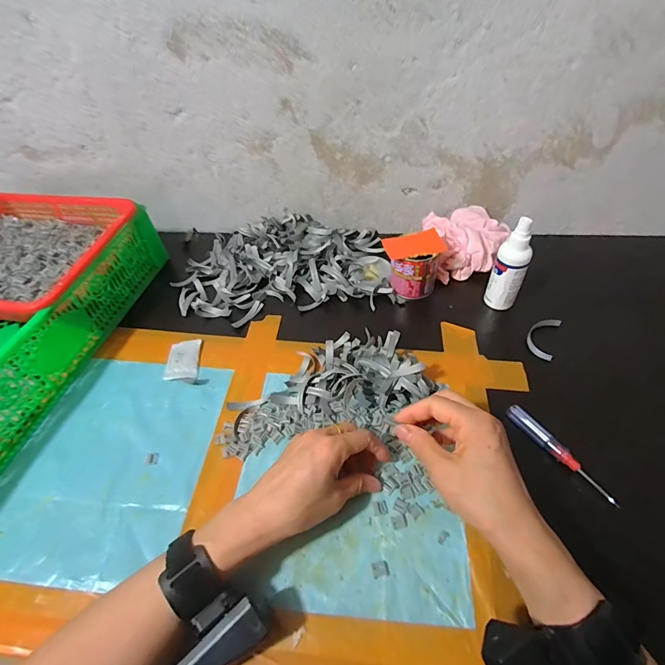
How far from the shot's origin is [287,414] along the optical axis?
424 mm

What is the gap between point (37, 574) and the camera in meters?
0.335

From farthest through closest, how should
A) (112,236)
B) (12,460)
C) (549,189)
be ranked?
(549,189) > (112,236) > (12,460)

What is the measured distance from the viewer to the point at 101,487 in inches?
15.13

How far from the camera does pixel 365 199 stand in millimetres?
621

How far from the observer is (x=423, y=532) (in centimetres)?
34.2

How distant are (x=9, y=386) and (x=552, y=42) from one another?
75.2 centimetres

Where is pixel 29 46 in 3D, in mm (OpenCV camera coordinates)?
(-417, -394, 517)

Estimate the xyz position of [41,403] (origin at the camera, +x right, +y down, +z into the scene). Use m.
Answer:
(-0.351, 0.086, 0.452)

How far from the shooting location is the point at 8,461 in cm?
41.2

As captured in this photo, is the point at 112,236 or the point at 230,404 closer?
the point at 230,404

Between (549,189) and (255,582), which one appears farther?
(549,189)

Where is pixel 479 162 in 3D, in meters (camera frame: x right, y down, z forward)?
(0.219, -0.253, 0.559)

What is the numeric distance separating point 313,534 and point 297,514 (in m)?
0.060

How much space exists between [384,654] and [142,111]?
705mm

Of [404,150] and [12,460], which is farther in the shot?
[404,150]

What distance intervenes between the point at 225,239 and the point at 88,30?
317 millimetres

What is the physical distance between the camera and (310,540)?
342mm

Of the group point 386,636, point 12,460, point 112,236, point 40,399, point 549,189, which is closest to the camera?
point 386,636

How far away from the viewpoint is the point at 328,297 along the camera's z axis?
55.0 centimetres

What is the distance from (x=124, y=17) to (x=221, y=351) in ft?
1.451

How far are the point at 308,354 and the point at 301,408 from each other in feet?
0.257

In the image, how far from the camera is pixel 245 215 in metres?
0.672
